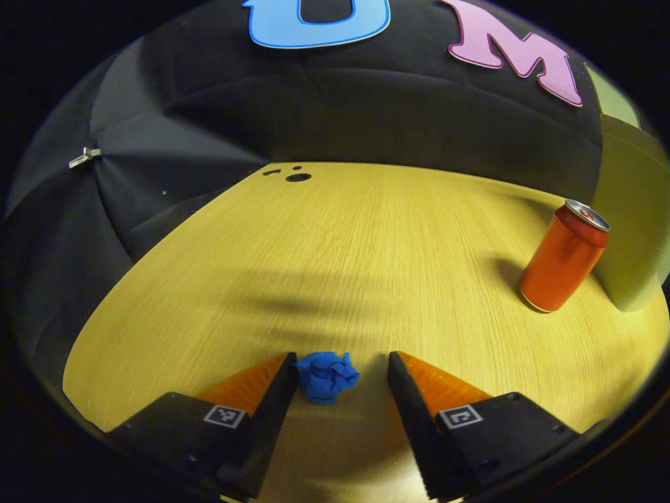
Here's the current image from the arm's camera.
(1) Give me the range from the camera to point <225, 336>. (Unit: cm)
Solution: Around 15.4 centimetres.
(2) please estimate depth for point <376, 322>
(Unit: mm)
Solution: Around 166 millimetres.
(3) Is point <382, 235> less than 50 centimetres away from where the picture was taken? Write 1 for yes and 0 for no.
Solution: 1
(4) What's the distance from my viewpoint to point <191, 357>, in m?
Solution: Around 0.135 metres.
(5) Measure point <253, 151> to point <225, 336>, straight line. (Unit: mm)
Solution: Around 535 millimetres.
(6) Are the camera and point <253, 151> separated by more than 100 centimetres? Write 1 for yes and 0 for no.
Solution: 0
